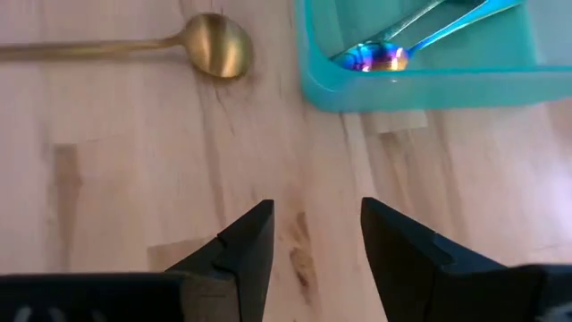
Would it be a mistake to describe the handle at [48, 50] as being to the right of the gold spoon at [213, 38] in this photo?
[1] yes
[2] no
[1]
Would the handle at [48, 50] have to shift right in the image to move horizontally toward the teal-handled spoon at [376, 55]?
[1] yes
[2] no
[1]
Sweeping across the picture rightward, which of the teal-handled spoon at [376, 55] or the gold spoon at [213, 38] gets touched last?
[1] the teal-handled spoon
[2] the gold spoon
[1]
